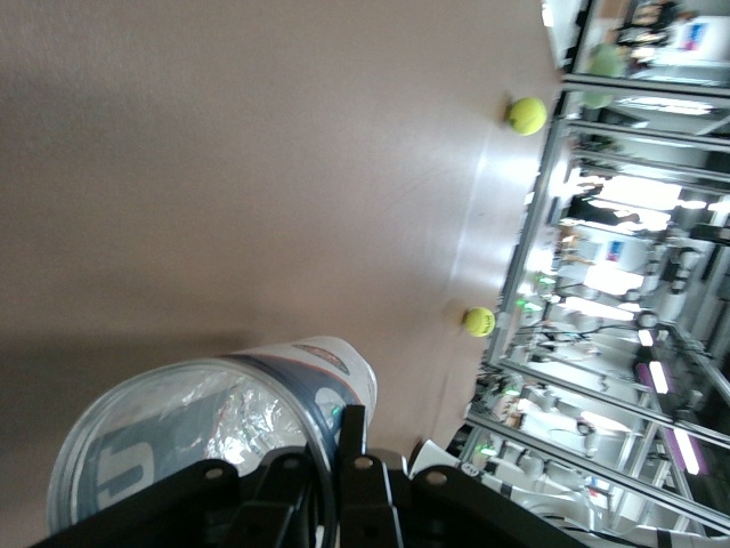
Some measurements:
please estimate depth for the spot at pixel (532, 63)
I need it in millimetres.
973 millimetres

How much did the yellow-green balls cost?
Can't tell from the photo.

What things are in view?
Two balls, a clear container, black gripper, table, metal frame, lights.

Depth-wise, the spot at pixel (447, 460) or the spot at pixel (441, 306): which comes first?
The spot at pixel (441, 306)

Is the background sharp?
No, the background is somewhat blurry, with bright, overexposed lights.

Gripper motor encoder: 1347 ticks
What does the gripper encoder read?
1347 ticks

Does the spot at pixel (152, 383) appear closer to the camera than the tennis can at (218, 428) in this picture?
Yes

